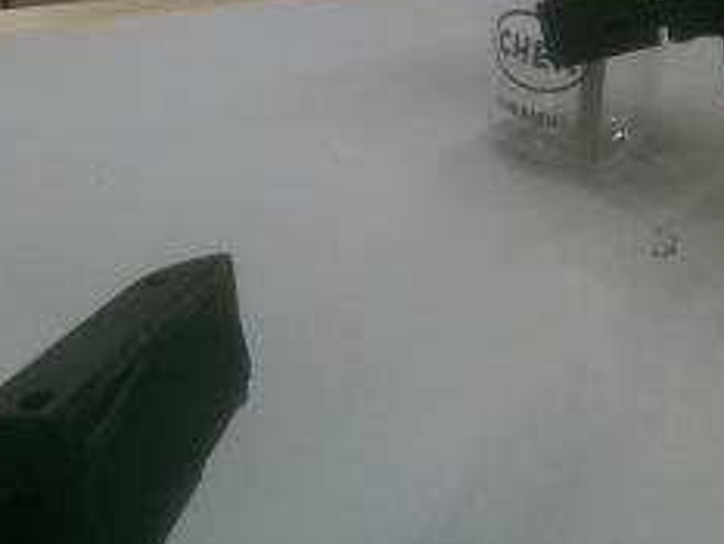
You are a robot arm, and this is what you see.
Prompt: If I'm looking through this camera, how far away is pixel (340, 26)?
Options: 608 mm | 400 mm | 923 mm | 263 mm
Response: 400 mm

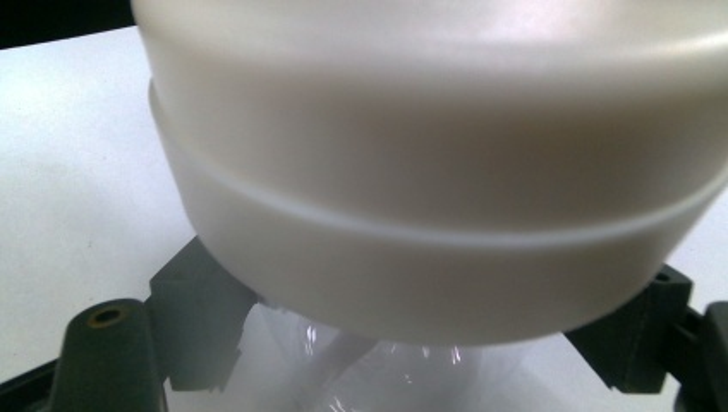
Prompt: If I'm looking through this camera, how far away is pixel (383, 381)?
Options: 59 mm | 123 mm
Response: 123 mm

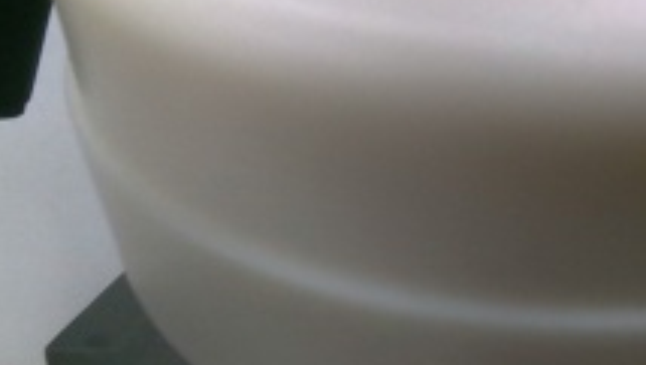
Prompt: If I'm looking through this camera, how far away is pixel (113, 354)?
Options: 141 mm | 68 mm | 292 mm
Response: 68 mm

